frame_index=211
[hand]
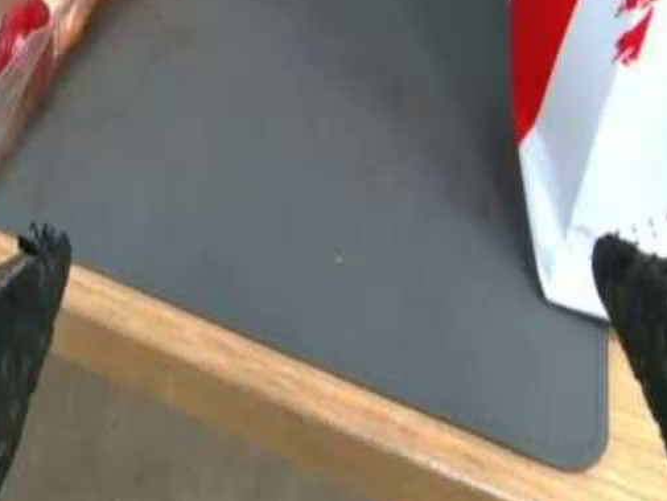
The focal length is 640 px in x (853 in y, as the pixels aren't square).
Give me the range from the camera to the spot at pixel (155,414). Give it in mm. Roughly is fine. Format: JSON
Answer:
{"value_mm": 1058}
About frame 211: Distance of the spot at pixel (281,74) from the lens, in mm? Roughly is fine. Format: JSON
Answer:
{"value_mm": 304}
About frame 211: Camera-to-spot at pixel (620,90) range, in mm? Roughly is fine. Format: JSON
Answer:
{"value_mm": 198}
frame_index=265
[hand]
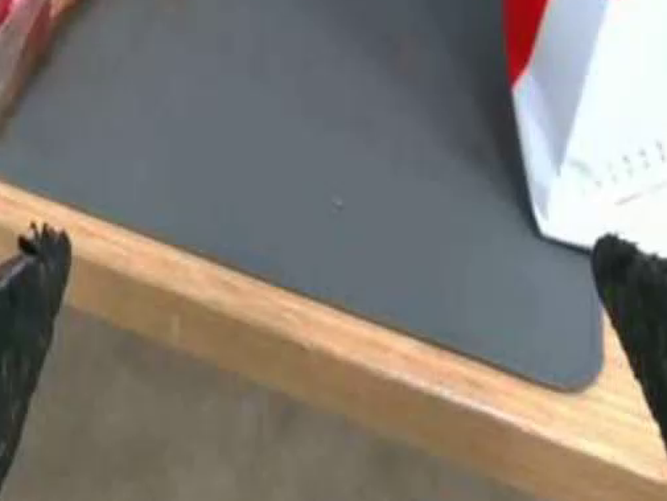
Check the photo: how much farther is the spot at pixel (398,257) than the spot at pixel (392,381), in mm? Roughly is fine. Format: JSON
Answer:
{"value_mm": 31}
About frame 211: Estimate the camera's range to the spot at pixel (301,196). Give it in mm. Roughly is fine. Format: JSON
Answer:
{"value_mm": 258}
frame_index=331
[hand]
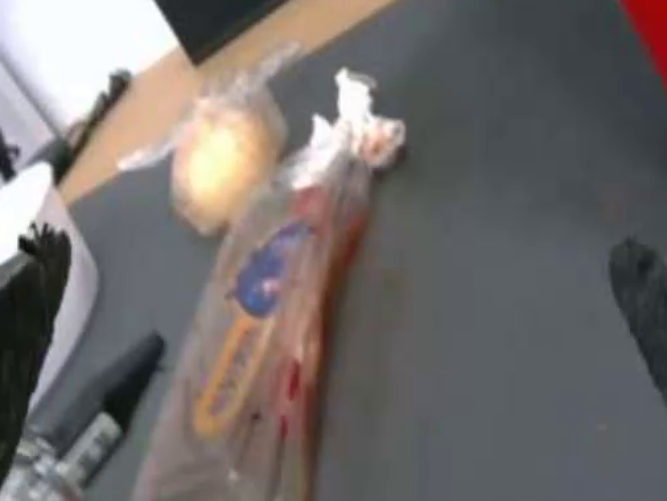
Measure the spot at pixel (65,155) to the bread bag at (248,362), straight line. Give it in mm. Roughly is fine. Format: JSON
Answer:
{"value_mm": 767}
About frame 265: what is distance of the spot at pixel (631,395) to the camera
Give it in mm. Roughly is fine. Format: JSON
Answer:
{"value_mm": 204}
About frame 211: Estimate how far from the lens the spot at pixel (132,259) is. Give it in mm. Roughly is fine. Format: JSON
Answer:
{"value_mm": 227}
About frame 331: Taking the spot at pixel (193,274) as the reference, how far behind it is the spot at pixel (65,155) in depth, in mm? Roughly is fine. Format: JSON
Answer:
{"value_mm": 479}
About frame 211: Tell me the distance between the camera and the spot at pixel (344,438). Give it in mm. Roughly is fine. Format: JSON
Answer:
{"value_mm": 199}
